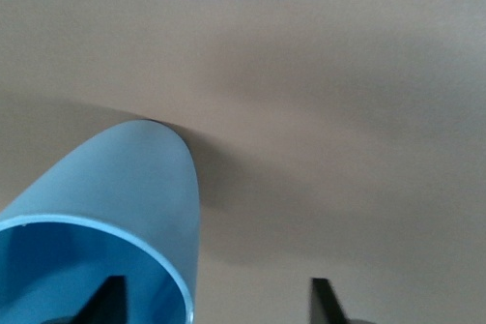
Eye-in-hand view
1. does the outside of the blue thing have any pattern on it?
no, it's plain blue with no pattern.
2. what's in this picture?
a plain blue cup lies on a greyish-brown surface, with dark gripper tips poking in at the bottom edge.
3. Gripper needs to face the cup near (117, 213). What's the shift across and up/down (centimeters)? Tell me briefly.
It needs 3.0 cm left and 4.7 cm up.
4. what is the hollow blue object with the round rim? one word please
cup
